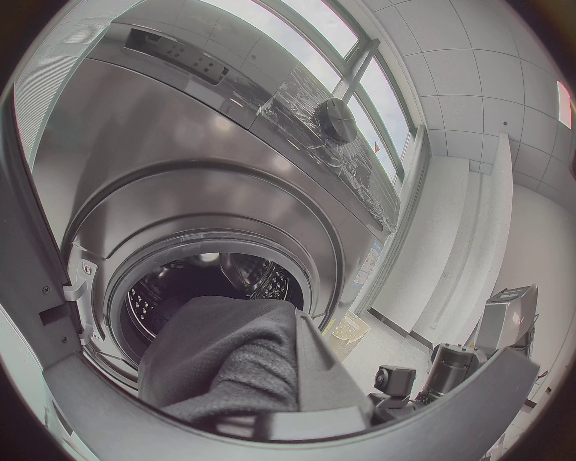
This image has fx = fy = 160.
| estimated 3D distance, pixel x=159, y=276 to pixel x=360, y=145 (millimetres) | 587 |
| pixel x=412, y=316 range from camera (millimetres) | 1411 |
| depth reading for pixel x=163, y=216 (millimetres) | 124 |
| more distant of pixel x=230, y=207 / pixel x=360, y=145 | pixel x=360, y=145 |
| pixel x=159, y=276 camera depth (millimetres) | 373 |
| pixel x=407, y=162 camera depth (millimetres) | 1549 |
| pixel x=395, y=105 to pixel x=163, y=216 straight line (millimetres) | 2197 |
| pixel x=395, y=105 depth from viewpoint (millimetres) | 1232 |
